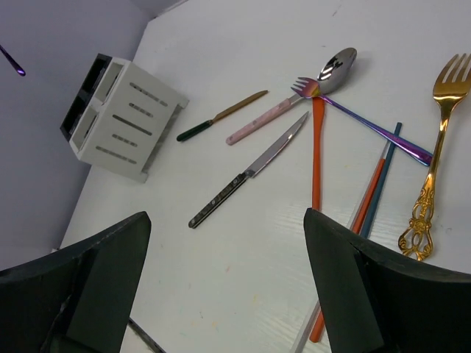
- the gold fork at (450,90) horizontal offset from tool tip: Right 18.5 cm.
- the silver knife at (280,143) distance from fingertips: 23.9 cm.
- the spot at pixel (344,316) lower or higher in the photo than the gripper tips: Lower.
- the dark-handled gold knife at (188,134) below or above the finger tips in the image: Above.
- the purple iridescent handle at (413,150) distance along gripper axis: 10.8 cm.
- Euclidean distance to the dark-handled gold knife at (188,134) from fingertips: 38.4 cm.
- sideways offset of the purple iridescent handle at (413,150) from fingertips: Right 16.8 cm.
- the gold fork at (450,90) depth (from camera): 24.0 cm.
